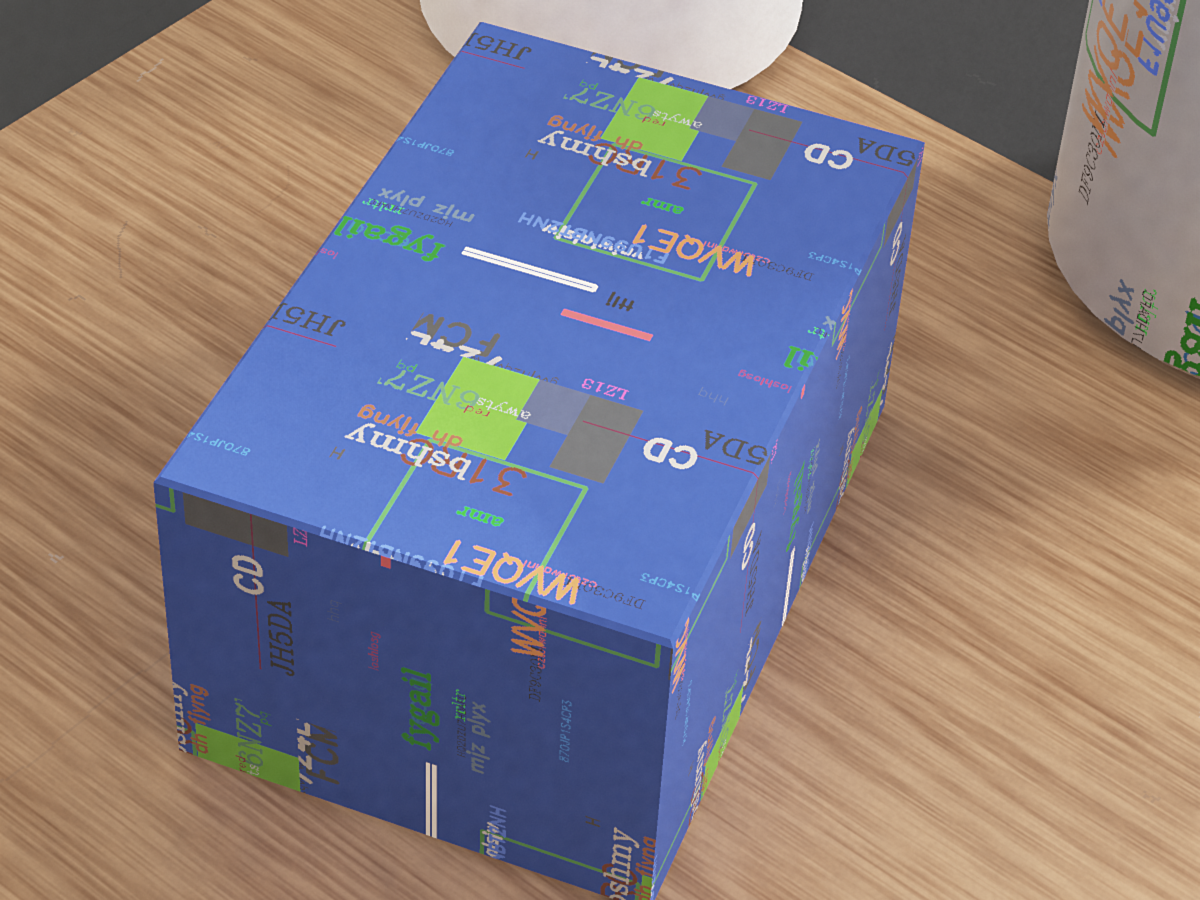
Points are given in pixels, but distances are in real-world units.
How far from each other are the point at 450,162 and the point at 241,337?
7.7 centimetres

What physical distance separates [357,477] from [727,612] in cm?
5.9

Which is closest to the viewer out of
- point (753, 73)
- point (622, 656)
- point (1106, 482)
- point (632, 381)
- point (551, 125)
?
point (622, 656)

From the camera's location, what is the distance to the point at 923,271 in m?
0.548

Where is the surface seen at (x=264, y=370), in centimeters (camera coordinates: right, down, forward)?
(-5.0, -1.2, 43.2)

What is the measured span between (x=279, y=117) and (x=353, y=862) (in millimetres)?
183

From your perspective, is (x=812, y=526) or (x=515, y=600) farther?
(x=812, y=526)

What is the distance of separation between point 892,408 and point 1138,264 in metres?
0.050

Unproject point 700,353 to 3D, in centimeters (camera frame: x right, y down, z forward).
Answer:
(1.5, -1.5, 43.9)

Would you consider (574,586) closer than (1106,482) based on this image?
Yes

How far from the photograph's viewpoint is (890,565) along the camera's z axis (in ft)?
1.622

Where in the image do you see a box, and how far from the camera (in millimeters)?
[538,457], 422 millimeters

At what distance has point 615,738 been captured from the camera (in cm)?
41.6

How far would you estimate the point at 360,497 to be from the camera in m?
0.414

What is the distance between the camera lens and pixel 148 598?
18.98 inches

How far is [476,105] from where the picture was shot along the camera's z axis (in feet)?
1.570

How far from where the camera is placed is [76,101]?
22.59 inches

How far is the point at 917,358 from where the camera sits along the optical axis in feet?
1.743
